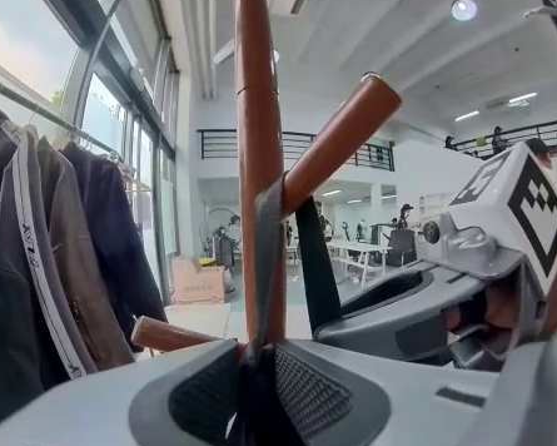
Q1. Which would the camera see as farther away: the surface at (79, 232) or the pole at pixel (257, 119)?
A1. The surface at (79, 232)

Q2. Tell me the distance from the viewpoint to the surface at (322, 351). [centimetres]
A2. 7.3 cm

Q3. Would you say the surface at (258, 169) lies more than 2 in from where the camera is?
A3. Yes

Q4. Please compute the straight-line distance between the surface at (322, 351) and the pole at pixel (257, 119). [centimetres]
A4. 14.1 cm

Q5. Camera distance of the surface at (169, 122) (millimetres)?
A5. 3123 mm

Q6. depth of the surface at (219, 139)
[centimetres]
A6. 444.4 cm

